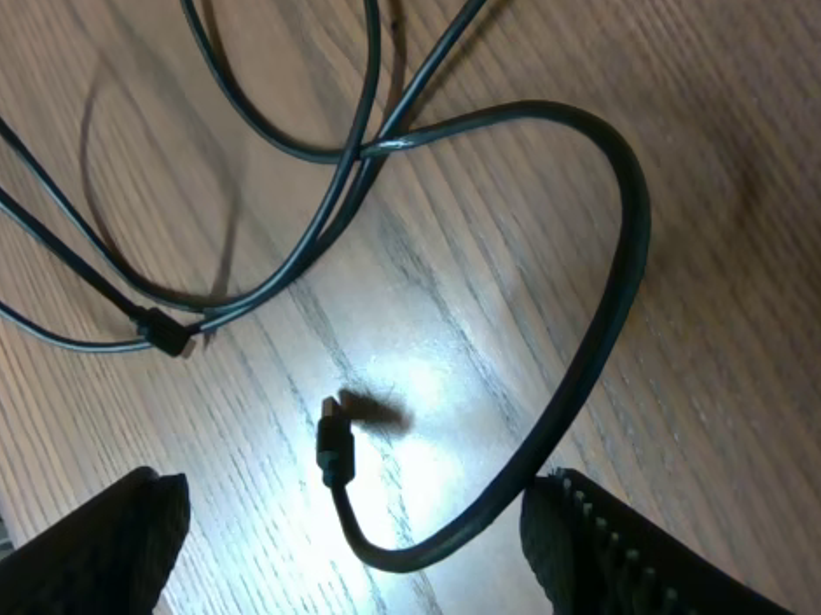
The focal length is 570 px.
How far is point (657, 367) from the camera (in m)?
0.16
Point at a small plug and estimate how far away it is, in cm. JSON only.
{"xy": [336, 430], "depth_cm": 19.1}
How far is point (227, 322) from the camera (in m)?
0.22
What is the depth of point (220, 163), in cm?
22.1
